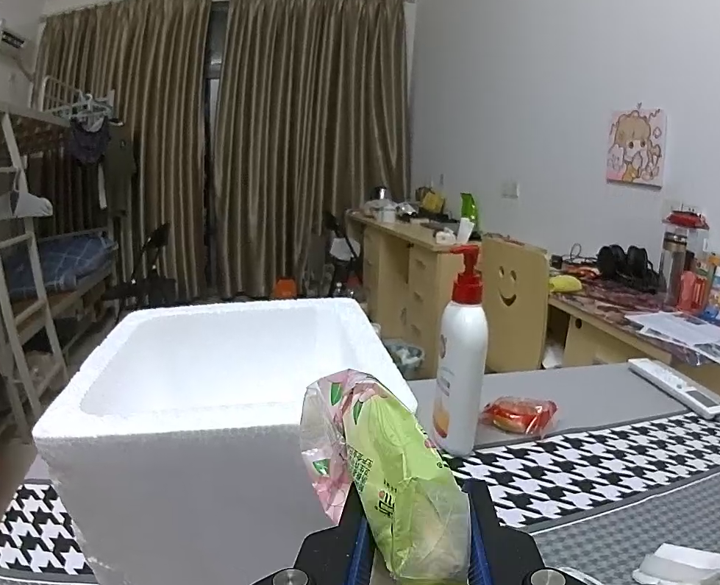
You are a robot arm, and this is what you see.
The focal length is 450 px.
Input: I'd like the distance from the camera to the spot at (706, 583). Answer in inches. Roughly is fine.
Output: around 8 inches
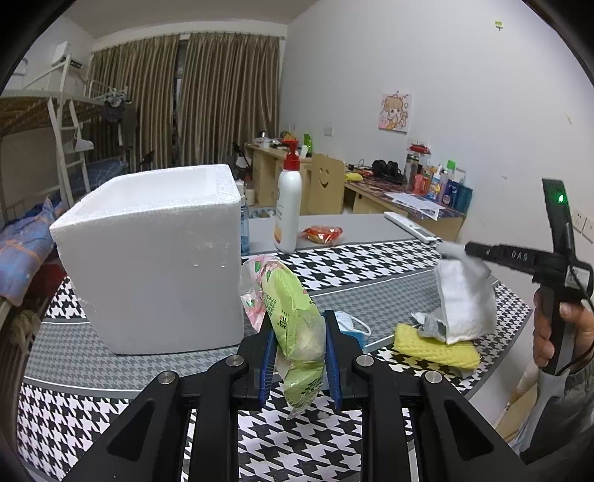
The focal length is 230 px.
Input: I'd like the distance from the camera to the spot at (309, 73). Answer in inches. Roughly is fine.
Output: around 87 inches
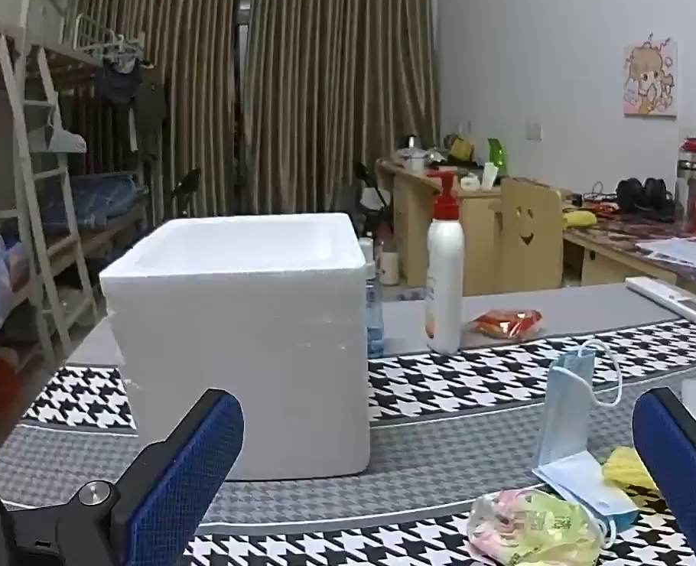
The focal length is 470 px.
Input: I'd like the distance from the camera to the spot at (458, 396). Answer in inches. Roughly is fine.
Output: around 17 inches
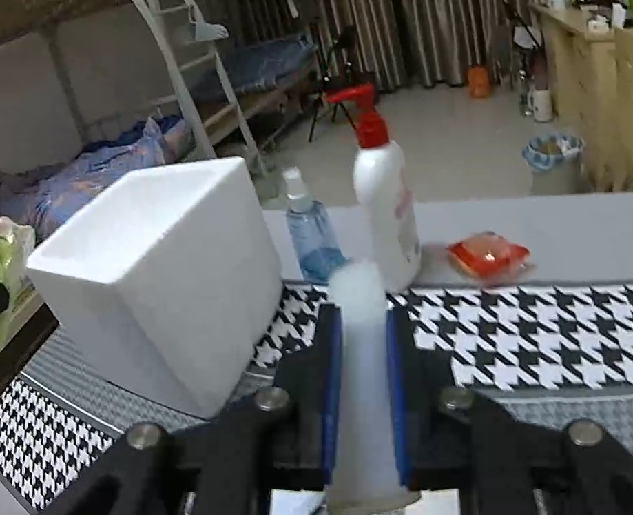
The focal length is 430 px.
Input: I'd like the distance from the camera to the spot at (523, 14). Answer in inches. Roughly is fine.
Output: around 111 inches
